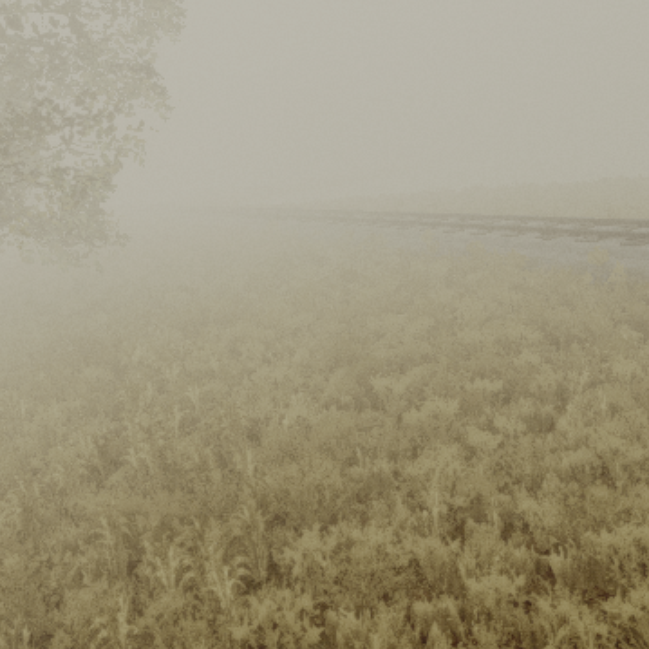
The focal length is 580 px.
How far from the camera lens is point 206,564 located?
5.09 m

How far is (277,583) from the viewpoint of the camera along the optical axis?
5.74 meters

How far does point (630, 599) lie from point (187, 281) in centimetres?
1530

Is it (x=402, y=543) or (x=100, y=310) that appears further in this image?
(x=100, y=310)

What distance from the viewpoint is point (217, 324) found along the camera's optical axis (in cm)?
1380

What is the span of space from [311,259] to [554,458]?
13.1 meters

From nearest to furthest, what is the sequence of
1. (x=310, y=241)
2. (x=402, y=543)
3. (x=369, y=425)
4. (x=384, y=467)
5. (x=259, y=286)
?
(x=402, y=543), (x=384, y=467), (x=369, y=425), (x=259, y=286), (x=310, y=241)

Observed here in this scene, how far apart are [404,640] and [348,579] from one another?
29.1 inches

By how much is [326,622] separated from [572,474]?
119 inches

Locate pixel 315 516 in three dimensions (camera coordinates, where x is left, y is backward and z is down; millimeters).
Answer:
(87, -6259, 1865)

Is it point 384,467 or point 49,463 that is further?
point 49,463

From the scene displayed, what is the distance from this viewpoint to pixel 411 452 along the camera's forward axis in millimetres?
7018

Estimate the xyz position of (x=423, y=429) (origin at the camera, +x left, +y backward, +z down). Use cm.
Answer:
(-129, -778, 128)

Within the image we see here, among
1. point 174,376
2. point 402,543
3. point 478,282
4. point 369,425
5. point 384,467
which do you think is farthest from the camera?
point 478,282

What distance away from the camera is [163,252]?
23.3 meters

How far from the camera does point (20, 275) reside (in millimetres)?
22435

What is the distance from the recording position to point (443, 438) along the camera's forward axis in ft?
23.7

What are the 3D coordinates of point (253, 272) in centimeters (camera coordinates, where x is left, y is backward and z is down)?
(211, -1731, -167)

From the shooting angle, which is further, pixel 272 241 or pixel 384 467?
pixel 272 241

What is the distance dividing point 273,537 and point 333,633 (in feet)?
3.73

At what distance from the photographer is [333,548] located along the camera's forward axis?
548 centimetres

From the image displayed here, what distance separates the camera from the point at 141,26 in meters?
13.7
